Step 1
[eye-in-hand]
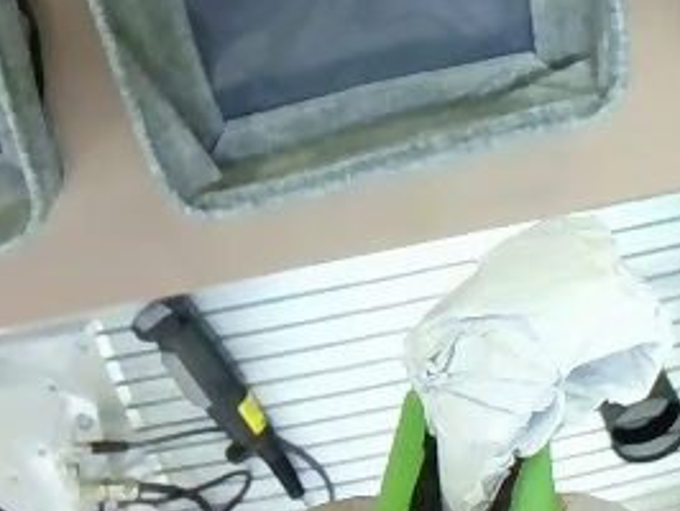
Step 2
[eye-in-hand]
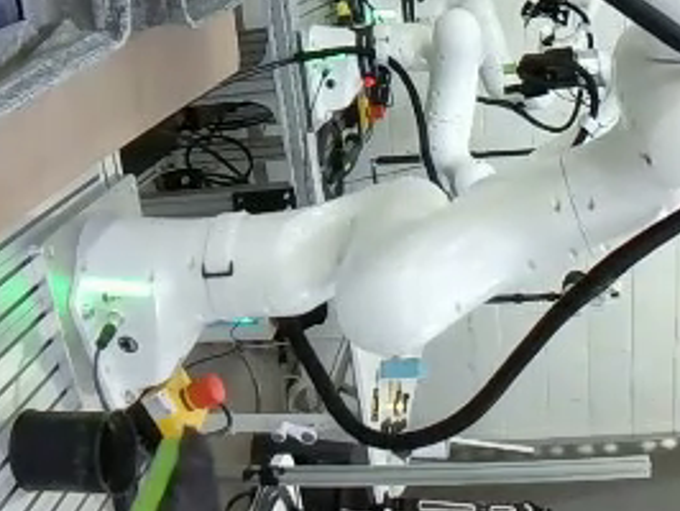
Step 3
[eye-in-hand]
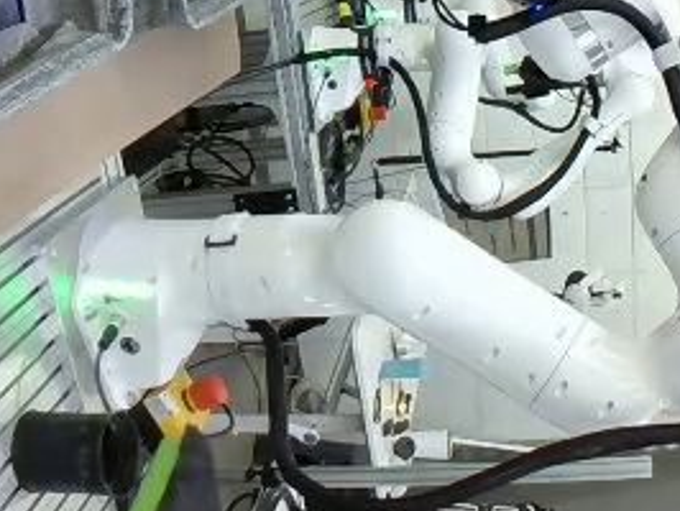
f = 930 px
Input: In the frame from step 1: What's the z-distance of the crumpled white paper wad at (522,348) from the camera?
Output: 13.0 cm
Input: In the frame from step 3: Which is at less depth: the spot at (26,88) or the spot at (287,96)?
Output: the spot at (26,88)
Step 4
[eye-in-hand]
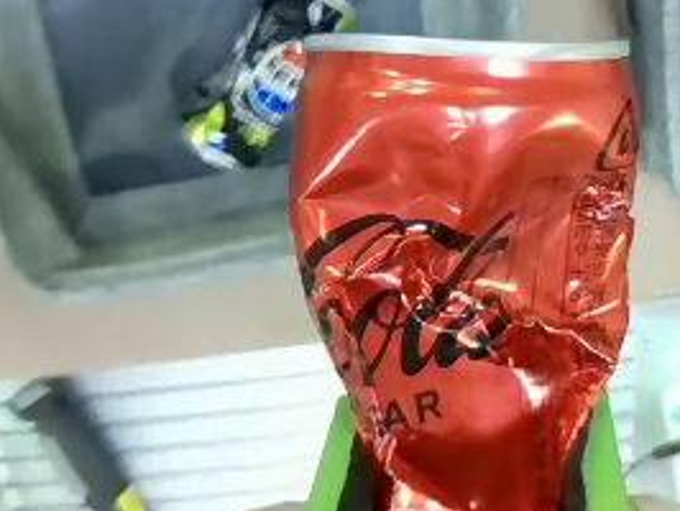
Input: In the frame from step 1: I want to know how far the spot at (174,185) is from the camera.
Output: 53.7 cm
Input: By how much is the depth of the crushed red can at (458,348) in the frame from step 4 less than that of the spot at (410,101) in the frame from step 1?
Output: 46.4 cm
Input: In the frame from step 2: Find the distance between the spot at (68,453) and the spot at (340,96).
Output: 144.4 cm
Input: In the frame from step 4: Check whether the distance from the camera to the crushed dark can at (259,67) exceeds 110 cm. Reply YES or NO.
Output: NO
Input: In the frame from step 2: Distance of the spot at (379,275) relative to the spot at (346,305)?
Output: 5.1 cm
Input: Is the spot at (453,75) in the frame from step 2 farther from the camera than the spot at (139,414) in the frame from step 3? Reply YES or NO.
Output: YES
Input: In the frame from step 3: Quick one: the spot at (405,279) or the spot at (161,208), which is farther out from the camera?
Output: the spot at (161,208)
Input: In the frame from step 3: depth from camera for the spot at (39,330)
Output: 90.3 cm
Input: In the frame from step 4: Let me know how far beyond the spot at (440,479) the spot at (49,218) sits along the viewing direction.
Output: 37.9 cm
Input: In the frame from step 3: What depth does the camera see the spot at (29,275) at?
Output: 88.8 cm
